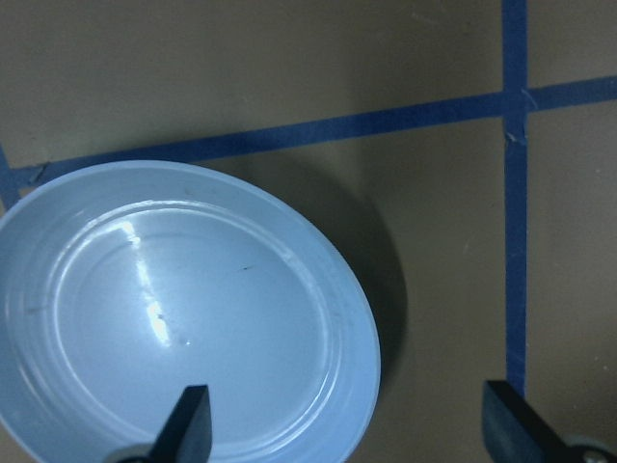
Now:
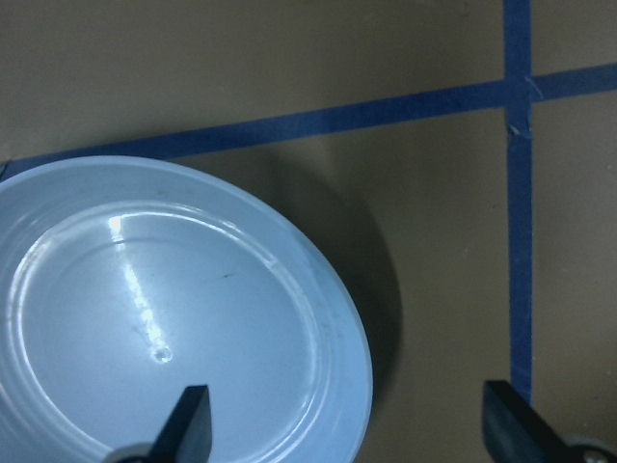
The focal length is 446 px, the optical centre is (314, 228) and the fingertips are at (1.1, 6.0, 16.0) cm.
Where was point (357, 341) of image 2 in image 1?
[366, 328]
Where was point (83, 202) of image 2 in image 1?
[116, 201]
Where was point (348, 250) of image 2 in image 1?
[358, 245]
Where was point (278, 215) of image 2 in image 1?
[295, 213]
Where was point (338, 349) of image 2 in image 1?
[348, 335]
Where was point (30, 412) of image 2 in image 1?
[62, 394]
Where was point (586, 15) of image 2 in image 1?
[577, 34]
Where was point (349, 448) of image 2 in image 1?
[357, 426]
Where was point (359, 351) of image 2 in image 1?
[368, 337]
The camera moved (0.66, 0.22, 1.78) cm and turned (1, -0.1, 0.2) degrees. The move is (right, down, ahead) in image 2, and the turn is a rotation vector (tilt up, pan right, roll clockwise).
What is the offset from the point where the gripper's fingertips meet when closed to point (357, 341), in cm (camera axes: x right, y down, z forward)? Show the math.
Same point in image 1: (366, 328)
Lens distortion: small
With the camera's turn undone = (366, 328) rotated by (-1, 0.1, -0.2) degrees = (367, 336)
Disparity in x = 367 - 357 = 10 px
Pixels from centre = 367 - 314 = 53 px
Depth = (focal length * move right - pixels from centre * move ahead) / disparity = (446 * 0.66 - 53 * 1.78) / 10 = (294.36 - 94.34) / 10 = 200.02 / 10 = 20.0 cm
Right of the camera = (x - centre x) * depth / focal length = (357 - 314) * 20.0 / 446 = 1.9 cm
Down from the camera = (y - centre y) * depth / focal length = (341 - 228) * 20.0 / 446 = 5.1 cm
Offset = (right, down, depth) - fingertips = (1.9, 5.1, 20.0) - (1.1, 6.0, 16.0) = (0.8, -0.9, 4.0) cm
Between the fingers? no
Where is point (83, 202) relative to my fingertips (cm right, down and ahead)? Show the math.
Same point in image 1: (116, 201)
Lens distortion: small
With the camera's turn undone = (116, 201) rotated by (-1, 0.1, -0.2) degrees = (117, 210)
Disparity in x = 117 - 83 = 34 px
Pixels from centre = 117 - 314 = -197 px
Depth = (focal length * move right - pixels from centre * move ahead) / disparity = (446 * 0.66 - (-197) * 1.78) / 34 = (294.36 - (-350.66)) / 34 = 645.02 / 34 = 19.0 cm
Right of the camera = (x - centre x) * depth / focal length = (83 - 314) * 19.0 / 446 = -9.8 cm
Down from the camera = (y - centre y) * depth / focal length = (202 - 228) * 19.0 / 446 = -1.1 cm
Offset = (right, down, depth) - fingertips = (-9.8, -1.1, 19.0) - (1.1, 6.0, 16.0) = (-10.9, -7.1, 3.0) cm
Between the fingers? no
